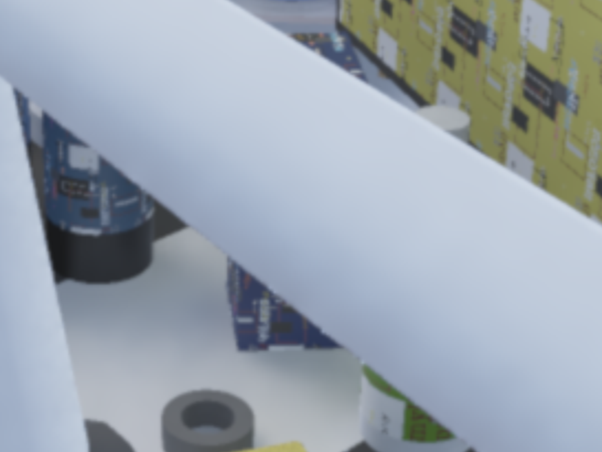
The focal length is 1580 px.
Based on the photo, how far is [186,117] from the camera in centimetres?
40.6

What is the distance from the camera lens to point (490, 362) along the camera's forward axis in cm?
34.1

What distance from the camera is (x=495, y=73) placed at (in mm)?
1062

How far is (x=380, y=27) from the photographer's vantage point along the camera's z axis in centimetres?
122.3
